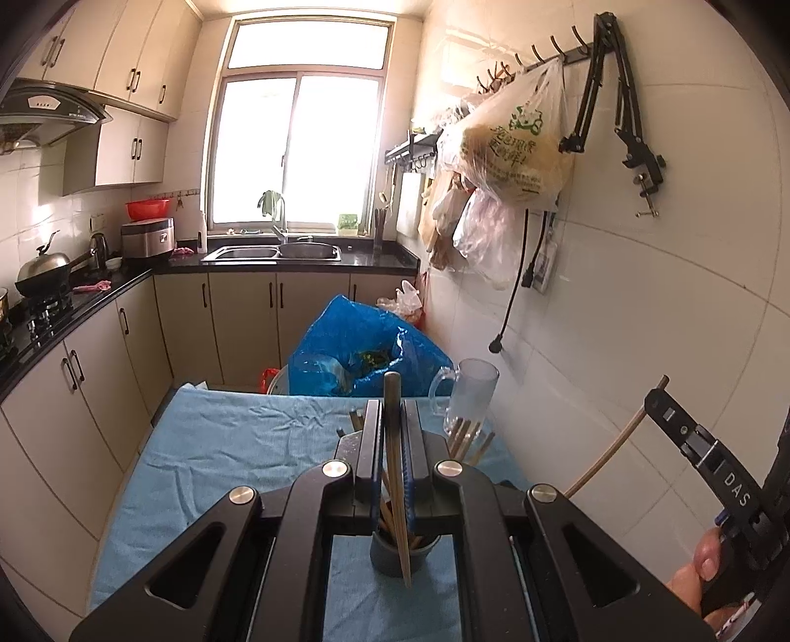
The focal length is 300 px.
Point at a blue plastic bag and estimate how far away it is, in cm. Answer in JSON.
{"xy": [327, 364], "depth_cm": 85.1}
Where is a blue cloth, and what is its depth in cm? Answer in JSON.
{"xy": [212, 442], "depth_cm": 46.2}
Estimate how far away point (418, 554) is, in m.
0.27
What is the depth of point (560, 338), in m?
0.57
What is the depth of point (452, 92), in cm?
106.4
